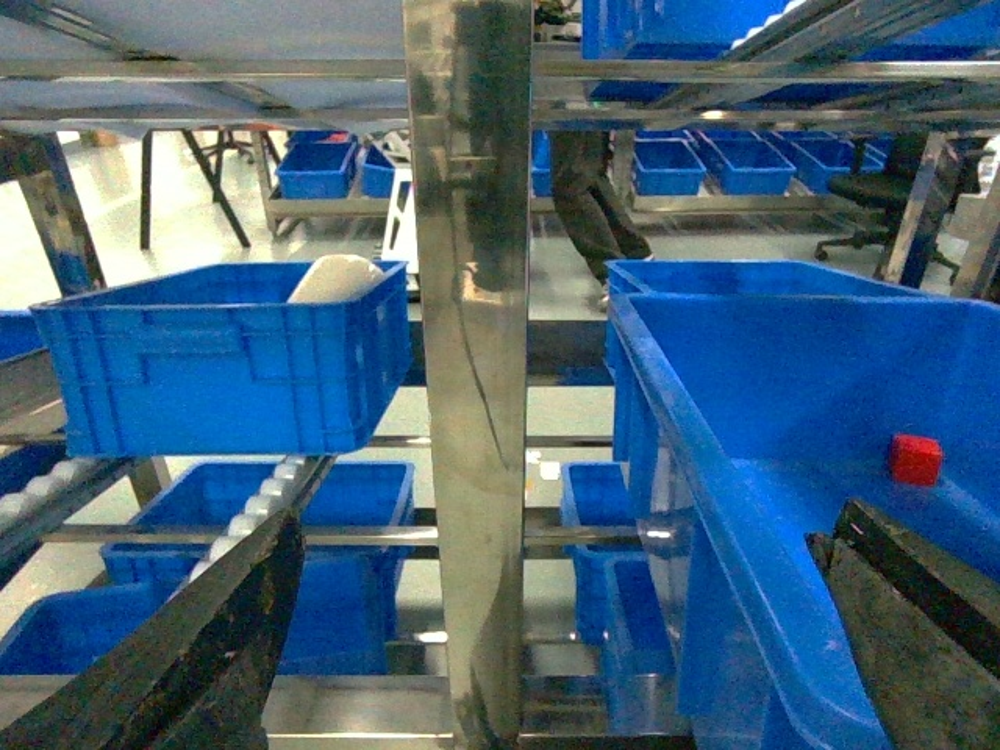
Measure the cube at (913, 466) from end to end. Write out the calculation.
True size ≈ 4.6 cm
Endpoints: (911, 484), (919, 436)
Size in the image = √((919 − 911)² + (484 − 436)²) = 49 px
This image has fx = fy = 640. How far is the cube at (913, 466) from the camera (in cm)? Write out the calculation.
Distance = focal length × true size / size in the image = 640 × 4.6 / 49 = 60.1 cm
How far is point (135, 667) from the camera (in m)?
0.067
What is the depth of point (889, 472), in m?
0.621
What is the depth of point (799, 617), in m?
0.187
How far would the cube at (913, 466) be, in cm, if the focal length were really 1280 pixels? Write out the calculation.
Distance = focal length × true size / size in the image = 1280 × 4.6 / 49 = 120.2 cm
